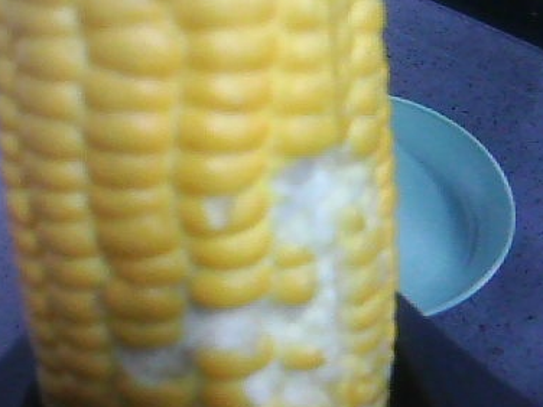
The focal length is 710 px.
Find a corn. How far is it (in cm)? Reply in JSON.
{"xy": [185, 7], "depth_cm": 6.5}
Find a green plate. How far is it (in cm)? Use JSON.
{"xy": [455, 191], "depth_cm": 47.3}
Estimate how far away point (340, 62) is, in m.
0.07
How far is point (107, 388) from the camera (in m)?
0.08
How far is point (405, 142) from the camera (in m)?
0.50
